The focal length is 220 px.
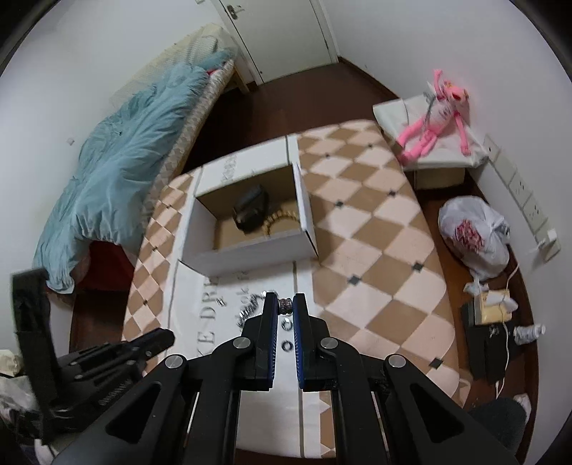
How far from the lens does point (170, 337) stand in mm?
185

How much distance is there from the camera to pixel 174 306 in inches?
13.15

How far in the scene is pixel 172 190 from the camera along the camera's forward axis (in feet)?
1.703

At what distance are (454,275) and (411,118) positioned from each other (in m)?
0.644

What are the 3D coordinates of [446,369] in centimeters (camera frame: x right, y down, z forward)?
(18.1, 14.1, 16.6)

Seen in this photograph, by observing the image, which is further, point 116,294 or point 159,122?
point 116,294

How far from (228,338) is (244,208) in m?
0.186

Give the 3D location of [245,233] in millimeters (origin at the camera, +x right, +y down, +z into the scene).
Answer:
(-63, -16, 352)

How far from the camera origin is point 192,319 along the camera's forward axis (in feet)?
1.016

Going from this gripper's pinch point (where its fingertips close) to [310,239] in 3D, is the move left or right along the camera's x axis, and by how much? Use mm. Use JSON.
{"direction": "right", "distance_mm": 29}

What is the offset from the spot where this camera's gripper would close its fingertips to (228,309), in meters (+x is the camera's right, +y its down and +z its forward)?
(-0.080, 0.058, 0.169)

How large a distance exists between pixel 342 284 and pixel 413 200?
164mm

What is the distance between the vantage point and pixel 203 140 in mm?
1611

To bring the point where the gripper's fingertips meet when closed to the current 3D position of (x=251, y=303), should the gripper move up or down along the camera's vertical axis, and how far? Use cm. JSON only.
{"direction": "down", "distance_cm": 4.6}

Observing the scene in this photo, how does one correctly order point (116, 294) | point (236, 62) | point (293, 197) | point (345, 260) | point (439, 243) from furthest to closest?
point (236, 62) > point (116, 294) > point (439, 243) > point (293, 197) > point (345, 260)

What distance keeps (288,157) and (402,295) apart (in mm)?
323

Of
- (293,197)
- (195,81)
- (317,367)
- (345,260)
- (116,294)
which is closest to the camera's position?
(317,367)

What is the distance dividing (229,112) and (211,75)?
1.869 ft

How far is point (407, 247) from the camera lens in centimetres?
25.2

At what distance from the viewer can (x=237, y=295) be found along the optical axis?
0.305 m

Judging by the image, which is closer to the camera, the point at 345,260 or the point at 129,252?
the point at 345,260

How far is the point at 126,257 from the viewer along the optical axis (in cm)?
53.2

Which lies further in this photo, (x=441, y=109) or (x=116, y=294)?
(x=116, y=294)

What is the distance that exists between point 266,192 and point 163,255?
0.844 feet

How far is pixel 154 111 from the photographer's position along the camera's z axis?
0.732m

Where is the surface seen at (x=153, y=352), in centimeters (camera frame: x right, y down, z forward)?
(-11.9, 9.9, 15.7)

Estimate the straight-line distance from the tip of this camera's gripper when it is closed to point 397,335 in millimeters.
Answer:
164
